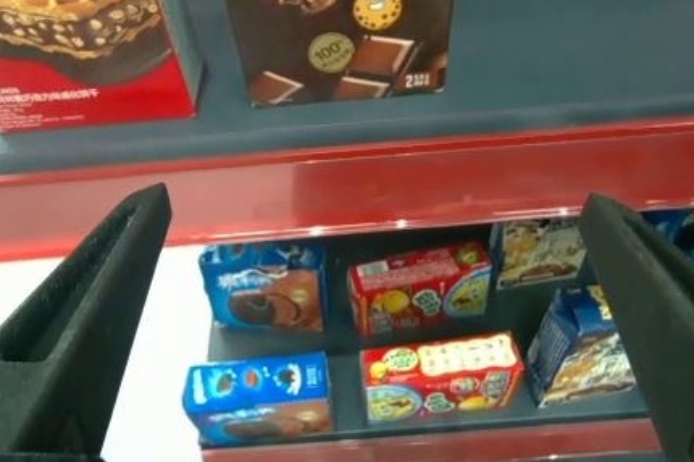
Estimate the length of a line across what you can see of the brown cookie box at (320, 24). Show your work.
True size ≈ 8.1 cm
Edge pixels: (231, 24), (449, 24)
Apparent size = 449 − 231 = 218 px
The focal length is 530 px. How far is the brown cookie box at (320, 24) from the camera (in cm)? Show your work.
Depth = focal length × true size / apparent size = 530 × 8.1 / 218 = 19.7 cm
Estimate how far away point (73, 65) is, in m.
0.199
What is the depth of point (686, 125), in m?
0.210
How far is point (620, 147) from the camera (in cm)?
21.3
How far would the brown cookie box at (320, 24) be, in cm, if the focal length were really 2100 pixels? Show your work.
Depth = focal length × true size / apparent size = 2100 × 8.1 / 218 = 78.0 cm
